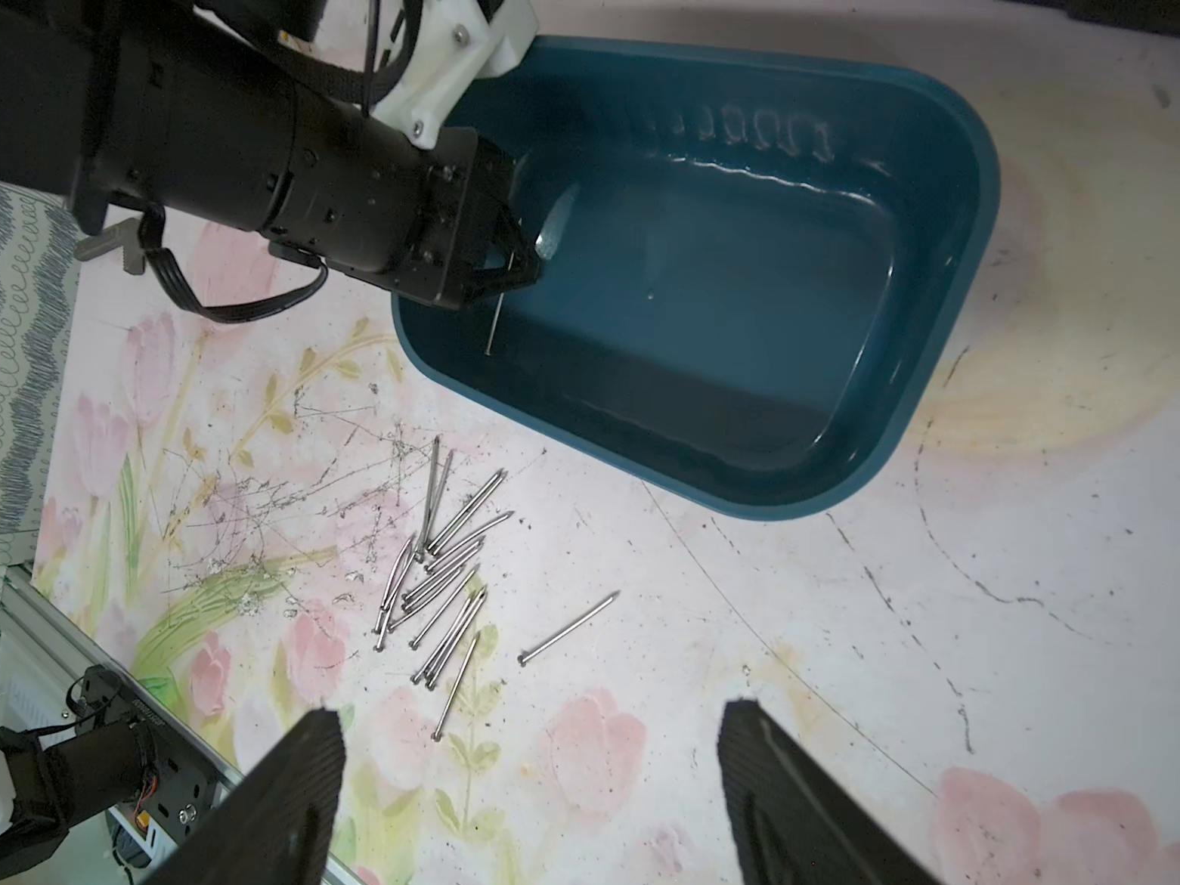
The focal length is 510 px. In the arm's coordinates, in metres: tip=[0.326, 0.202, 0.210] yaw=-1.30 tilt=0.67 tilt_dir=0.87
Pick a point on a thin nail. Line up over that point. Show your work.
Thin nail: at (601, 606)
Going straight down, the gripper lands at: (677, 574)
Error right in the picture ≈ -0.042 m
Error up in the picture ≈ -0.020 m
Picture right, in the arm's axes = (cos(yaw), sin(yaw)) = (cos(-1.30), sin(-1.30)) = (0.267, -0.964)
Picture up, in the arm's axes = (-sin(yaw), cos(yaw)) = (0.964, 0.267)
Move = error right · picture right + error up · picture up = -0.042 · (0.267, -0.964) + (-0.020) · (0.964, 0.267) = (-0.030, 0.035) m
Goal = tip + move = (0.326, 0.202) + (-0.030, 0.035) = (0.296, 0.237) m
Length of the move = √((-0.030)² + 0.035²) = 0.046 m
Lined up before the move (within 0.02 m)? 0.046 ≥ 0.02, so no
